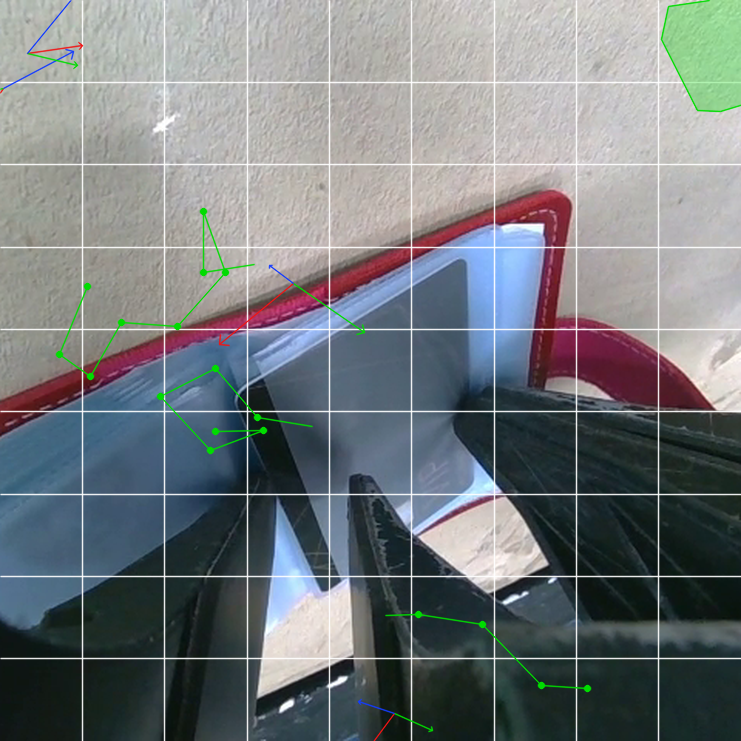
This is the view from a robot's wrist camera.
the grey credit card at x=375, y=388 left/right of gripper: right
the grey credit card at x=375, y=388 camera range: 14.7 cm
